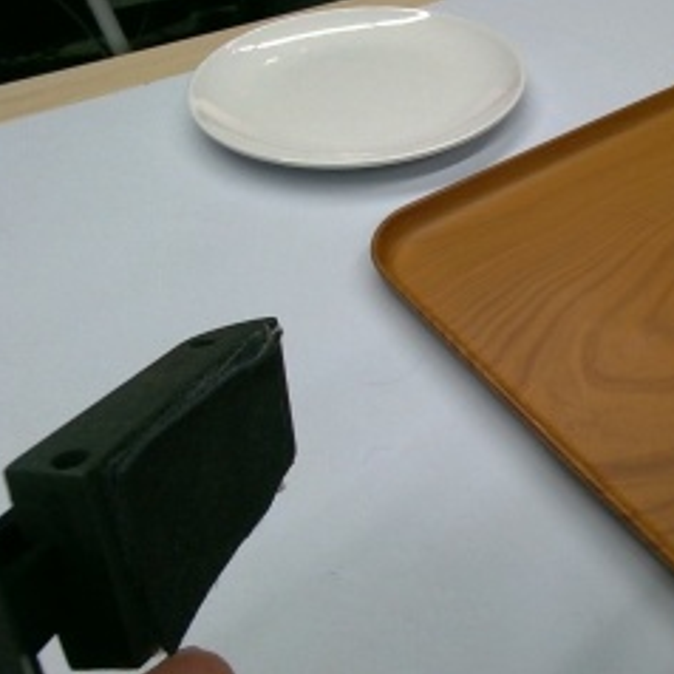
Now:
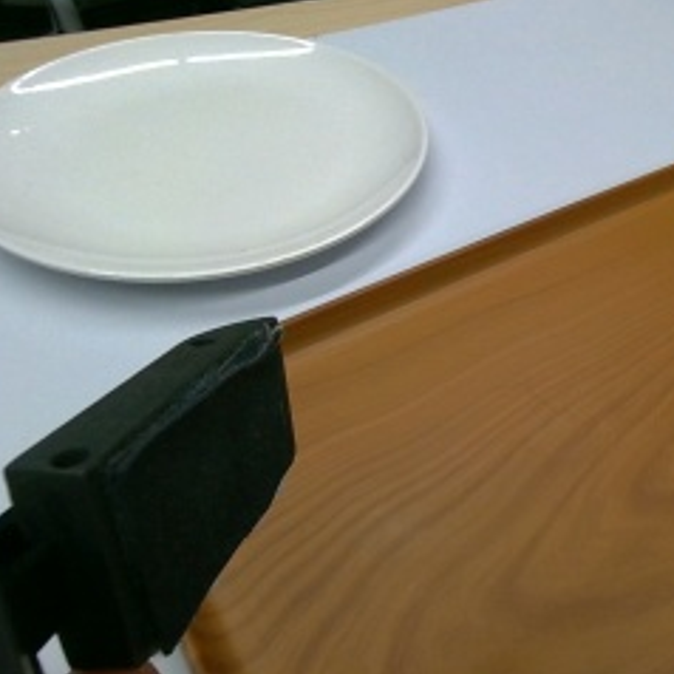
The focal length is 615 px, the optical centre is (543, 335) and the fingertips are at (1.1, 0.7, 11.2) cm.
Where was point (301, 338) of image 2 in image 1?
[445, 205]
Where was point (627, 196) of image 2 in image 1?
out of view
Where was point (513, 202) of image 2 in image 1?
[593, 105]
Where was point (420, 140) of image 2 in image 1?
[519, 73]
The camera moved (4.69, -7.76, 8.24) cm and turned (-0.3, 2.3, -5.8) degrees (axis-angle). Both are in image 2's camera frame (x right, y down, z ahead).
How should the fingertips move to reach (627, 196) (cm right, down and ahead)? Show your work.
Same point in image 1: out of view, so can't triangulate
Depth by eye ≈ 30.8 cm
Right of the camera = (x - centre x) × depth / focal length = (627 - 543) × 30.8 / 615 = 4.2 cm
Down from the camera = (y - centre y) × depth / focal length = (196 - 335) × 30.8 / 615 = -7.0 cm
Offset = (right, down, depth) - fingertips = (4.2, -7.0, 30.8) - (1.1, 0.7, 11.2) = (3.1, -7.7, 19.6) cm
Between the fingers? no
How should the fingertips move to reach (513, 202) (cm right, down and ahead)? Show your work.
Same point in image 1: (593, 105)
Lens distortion: small
Without the rotation = (593, 105) rotated by (0.3, -2.3, 5.8) degrees = (591, 107)
Shift in y = 107 - 202 = -95 px
Pixels from centre = 107 - 335 = -228 px
Depth = (focal length × move down - pixels from centre × move ahead) / shift = (615 × (-7.76) - (-228) × 8.24) / (-95) = (-4772.4 - (-1878.72)) / (-95) = -2893.68 / (-95) = 30.5 cm
Right of the camera = (x - centre x) × depth / focal length = (513 - 543) × 30.5 / 615 = -1.5 cm
Down from the camera = (y - centre y) × depth / focal length = (202 - 335) × 30.5 / 615 = -6.6 cm
Offset = (right, down, depth) - fingertips = (-1.5, -6.6, 30.5) - (1.1, 0.7, 11.2) = (-2.6, -7.3, 19.3) cm
Between the fingers? no
